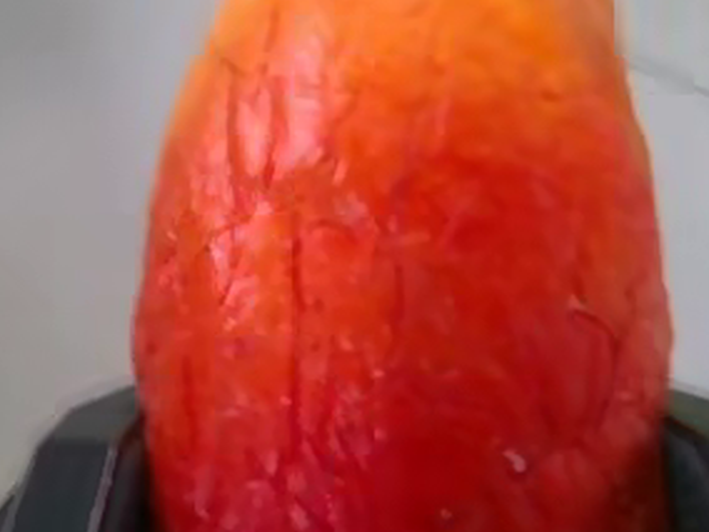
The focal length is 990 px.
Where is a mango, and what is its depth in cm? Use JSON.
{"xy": [405, 385], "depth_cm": 6.4}
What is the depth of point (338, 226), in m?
0.07
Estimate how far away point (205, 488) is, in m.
0.07
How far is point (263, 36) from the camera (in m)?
0.08
